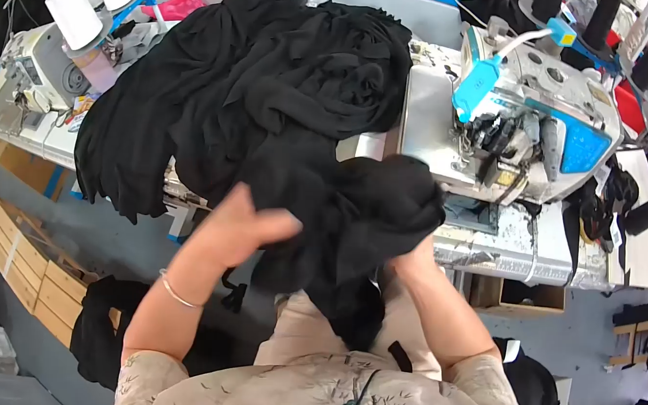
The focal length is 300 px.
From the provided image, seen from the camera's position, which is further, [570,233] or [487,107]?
[570,233]

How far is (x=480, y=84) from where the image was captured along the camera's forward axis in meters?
0.283

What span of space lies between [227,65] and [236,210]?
427mm

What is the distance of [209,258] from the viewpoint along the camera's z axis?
275 millimetres

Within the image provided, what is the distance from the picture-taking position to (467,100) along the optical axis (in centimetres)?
28.7

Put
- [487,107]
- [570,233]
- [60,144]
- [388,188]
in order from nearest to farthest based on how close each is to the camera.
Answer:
[388,188] < [487,107] < [570,233] < [60,144]

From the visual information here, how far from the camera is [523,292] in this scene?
99.0 centimetres

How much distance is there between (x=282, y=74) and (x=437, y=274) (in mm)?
443

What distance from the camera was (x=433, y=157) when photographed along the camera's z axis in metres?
0.406

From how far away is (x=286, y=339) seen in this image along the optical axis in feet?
1.794

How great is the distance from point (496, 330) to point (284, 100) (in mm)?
1340

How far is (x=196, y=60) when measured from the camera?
1.764 feet

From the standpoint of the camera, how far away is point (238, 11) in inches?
23.31

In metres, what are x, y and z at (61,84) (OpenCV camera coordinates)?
(-0.696, -0.302, 0.511)

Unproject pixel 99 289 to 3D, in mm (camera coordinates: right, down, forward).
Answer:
(-681, 280, 695)

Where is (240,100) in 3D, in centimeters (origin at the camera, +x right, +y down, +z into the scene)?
(-14.7, -18.0, 49.1)

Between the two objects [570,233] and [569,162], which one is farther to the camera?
[570,233]

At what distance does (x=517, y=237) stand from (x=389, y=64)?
0.420 m

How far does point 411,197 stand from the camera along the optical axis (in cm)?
28.0

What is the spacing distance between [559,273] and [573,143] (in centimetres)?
26.9

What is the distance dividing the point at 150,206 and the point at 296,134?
317 mm

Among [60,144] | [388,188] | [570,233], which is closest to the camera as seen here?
[388,188]
